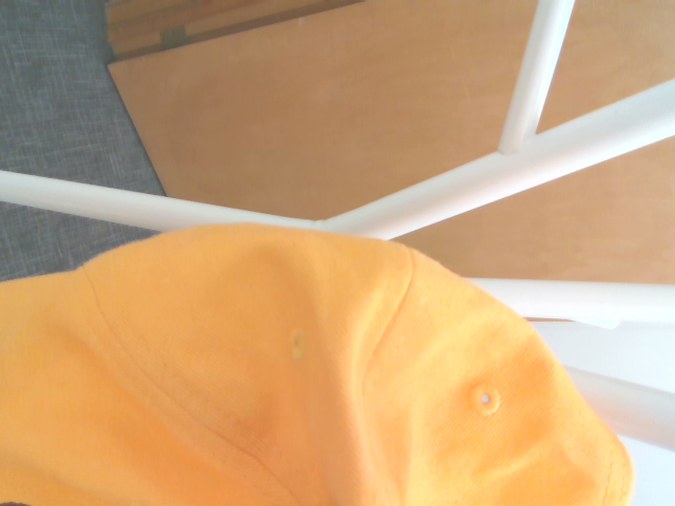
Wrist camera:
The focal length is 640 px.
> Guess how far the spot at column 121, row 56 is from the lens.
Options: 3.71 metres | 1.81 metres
1.81 metres
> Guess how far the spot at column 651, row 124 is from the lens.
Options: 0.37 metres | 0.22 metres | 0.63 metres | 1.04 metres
0.22 metres
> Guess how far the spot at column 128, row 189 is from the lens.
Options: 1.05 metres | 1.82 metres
1.82 metres
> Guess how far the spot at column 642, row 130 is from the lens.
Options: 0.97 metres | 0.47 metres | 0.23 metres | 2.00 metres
0.23 metres
